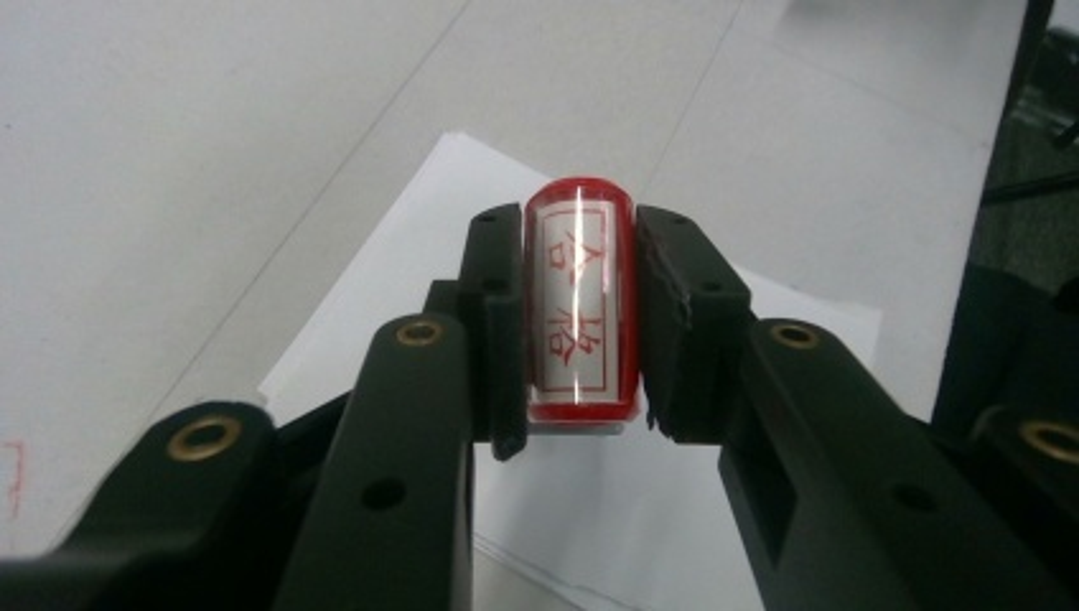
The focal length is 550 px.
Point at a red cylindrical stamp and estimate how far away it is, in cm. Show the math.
Location: (578, 212)
Endpoints: (577, 179), (584, 423)
Size in pixels = √((584 - 577)² + (423 - 179)²) = 244 px
Actual size ≈ 4.7 cm
Distance = focal length × actual size / size in pixels = 550 × 4.7 / 244 = 10.6 cm
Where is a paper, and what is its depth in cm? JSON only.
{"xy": [604, 515], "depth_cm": 14.8}
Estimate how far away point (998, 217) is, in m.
0.941
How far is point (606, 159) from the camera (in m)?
0.189
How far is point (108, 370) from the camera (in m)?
0.153
